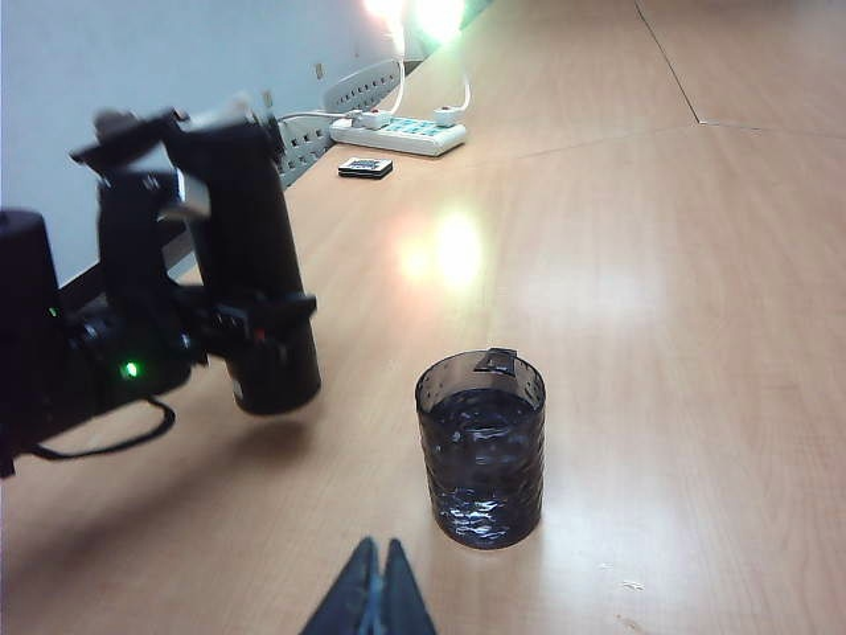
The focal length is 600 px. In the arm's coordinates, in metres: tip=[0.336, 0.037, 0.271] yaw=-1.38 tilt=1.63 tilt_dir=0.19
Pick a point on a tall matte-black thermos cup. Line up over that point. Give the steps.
Tall matte-black thermos cup: at (258, 273)
Where the gripper would land: below the image
Offset right in the image ≈ -0.124 m
Offset up in the image ≈ 0.296 m
Image right, in the arm's axes = (cos(yaw), sin(yaw)) = (cos(-1.38), sin(-1.38)) = (0.190, -0.982)
Image up, in the arm's axes = (-sin(yaw), cos(yaw)) = (0.982, 0.190)
Move = offset right × image right + offset up × image up = -0.124 × (0.190, -0.982) + 0.296 × (0.982, 0.190) = (0.267, 0.178) m
Target = tip + move = (0.336, 0.037) + (0.267, 0.178) = (0.603, 0.215) m
Distance to move = √(0.267² + 0.178²) = 0.321 m
Lined up to begin with (within 0.02 m)? 0.321 ≥ 0.02, so no
